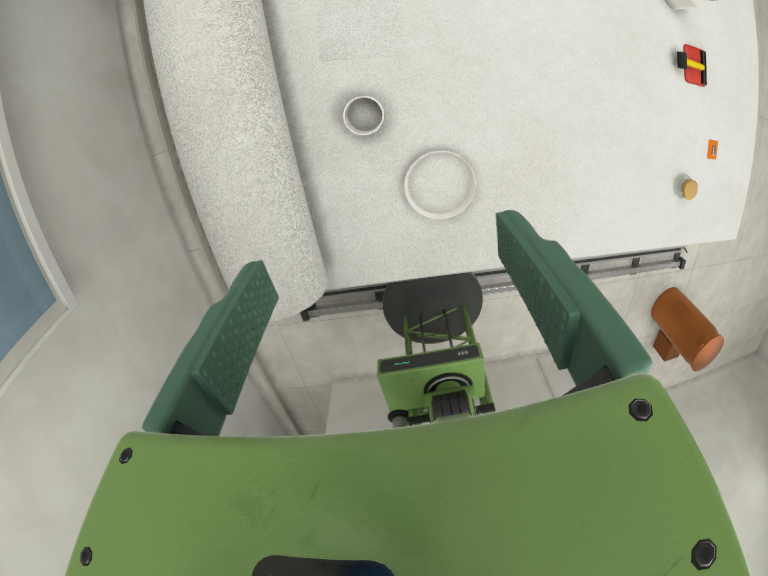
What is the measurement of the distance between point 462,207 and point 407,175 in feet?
0.55

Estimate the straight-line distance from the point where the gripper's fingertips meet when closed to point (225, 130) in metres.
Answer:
0.57

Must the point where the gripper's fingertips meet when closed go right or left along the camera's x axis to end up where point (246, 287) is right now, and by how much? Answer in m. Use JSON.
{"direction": "left", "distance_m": 0.054}

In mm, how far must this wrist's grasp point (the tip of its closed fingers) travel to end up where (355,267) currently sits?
806

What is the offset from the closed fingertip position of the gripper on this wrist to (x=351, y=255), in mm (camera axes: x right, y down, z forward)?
(-88, -77, 780)

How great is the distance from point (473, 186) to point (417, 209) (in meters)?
0.15

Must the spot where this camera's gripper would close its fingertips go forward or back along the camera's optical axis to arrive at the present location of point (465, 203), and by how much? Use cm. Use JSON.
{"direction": "forward", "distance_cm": 68.3}

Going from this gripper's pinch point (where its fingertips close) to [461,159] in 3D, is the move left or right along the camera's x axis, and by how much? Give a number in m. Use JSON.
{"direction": "right", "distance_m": 0.191}

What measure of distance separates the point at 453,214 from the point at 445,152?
0.17 metres

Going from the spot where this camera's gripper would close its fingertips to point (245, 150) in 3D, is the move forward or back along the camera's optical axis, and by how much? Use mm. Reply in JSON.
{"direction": "forward", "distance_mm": 425}

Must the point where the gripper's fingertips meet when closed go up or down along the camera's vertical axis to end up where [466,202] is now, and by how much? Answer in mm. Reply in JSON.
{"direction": "up", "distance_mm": 206}

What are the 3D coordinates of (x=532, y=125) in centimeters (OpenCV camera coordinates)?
(37.0, -40.5, 71.3)

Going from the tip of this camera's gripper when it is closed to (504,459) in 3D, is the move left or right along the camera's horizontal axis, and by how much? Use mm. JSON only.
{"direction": "right", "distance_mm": 18}

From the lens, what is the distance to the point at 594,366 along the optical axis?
0.07 m

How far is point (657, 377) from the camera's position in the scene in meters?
2.40

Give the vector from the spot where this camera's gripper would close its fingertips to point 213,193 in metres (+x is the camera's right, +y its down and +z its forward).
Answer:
(-0.340, -0.176, 0.449)

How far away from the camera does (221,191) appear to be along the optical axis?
23.37 inches

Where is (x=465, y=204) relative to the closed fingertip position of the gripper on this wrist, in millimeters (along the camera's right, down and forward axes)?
(212, -201, 682)

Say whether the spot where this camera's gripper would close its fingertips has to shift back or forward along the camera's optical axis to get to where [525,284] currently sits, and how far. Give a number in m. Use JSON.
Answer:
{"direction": "back", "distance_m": 0.037}

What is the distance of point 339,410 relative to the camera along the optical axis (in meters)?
2.04
